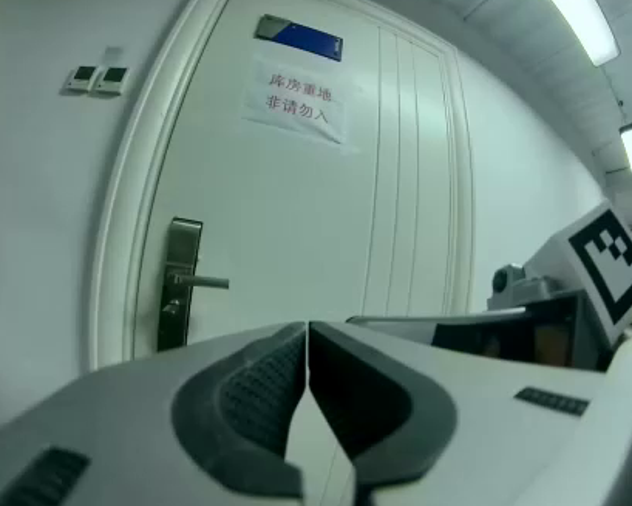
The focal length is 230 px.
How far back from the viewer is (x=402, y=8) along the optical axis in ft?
2.253

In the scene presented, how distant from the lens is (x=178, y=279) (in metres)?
0.435

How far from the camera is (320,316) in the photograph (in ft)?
1.984

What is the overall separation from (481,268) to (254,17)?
3.827 feet

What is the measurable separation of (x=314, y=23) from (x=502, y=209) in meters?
1.020

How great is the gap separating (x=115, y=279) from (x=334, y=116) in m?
0.708

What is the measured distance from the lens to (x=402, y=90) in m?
0.675

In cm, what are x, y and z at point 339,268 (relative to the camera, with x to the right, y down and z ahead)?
(6.1, 4.1, 61.6)

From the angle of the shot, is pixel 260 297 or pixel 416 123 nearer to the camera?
pixel 260 297

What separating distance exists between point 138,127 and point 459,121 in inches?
42.60

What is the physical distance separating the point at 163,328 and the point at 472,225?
979 millimetres

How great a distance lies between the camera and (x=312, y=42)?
0.561 metres

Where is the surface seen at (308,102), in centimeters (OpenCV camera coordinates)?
(-1.9, -41.8, 56.7)

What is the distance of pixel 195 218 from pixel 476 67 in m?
1.436

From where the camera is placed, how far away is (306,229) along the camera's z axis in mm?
583

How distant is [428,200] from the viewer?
2.328ft

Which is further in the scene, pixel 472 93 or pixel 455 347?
pixel 472 93

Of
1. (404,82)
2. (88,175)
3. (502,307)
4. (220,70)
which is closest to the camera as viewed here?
(502,307)

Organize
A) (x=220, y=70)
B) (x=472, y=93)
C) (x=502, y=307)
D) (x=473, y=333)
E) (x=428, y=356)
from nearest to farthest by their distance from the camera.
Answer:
(x=428, y=356) < (x=473, y=333) < (x=502, y=307) < (x=220, y=70) < (x=472, y=93)

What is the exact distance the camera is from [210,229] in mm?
510

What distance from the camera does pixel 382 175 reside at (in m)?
0.651

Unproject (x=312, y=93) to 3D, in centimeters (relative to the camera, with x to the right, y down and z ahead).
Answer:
(-0.5, -45.4, 57.0)

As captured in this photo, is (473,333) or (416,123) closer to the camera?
(473,333)
